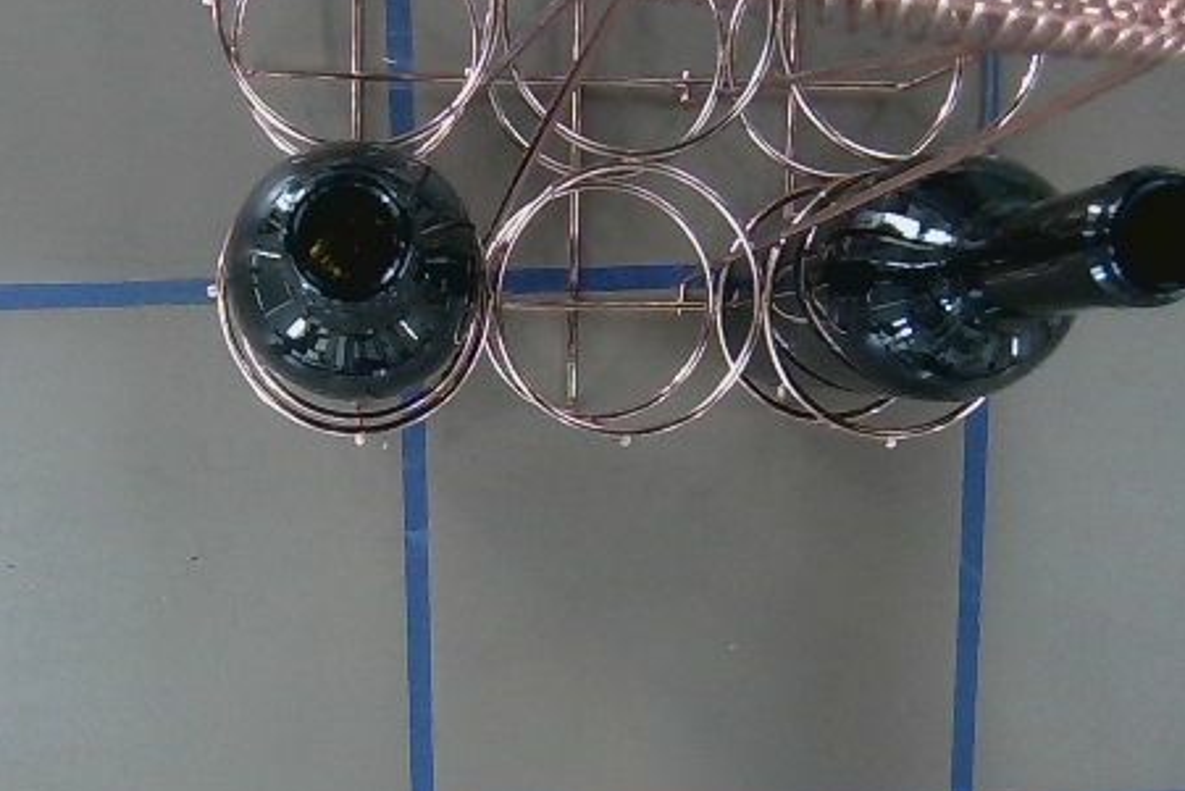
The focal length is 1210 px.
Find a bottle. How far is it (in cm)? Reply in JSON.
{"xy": [353, 269], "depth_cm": 24.1}
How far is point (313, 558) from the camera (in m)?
0.509
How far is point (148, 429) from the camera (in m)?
0.497
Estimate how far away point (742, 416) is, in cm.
51.0
